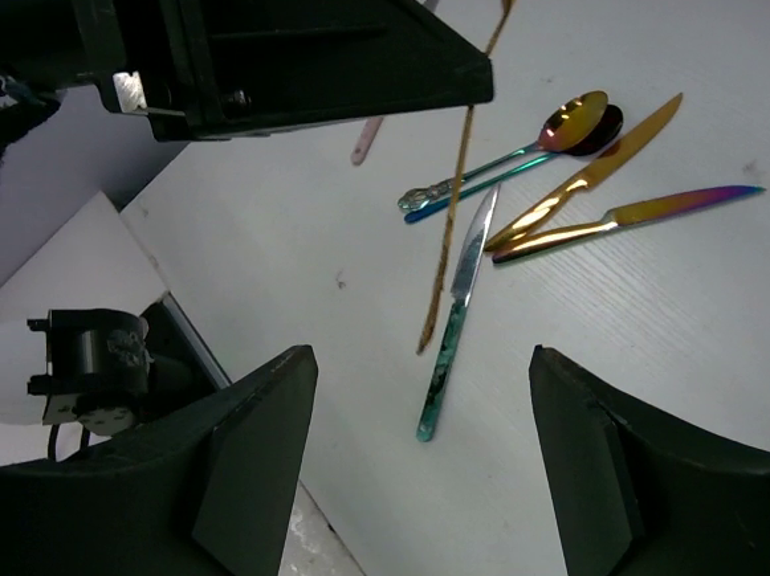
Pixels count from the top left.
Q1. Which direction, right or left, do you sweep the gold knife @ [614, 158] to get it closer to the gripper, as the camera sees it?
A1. left

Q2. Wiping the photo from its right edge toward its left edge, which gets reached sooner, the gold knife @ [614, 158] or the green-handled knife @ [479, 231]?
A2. the gold knife

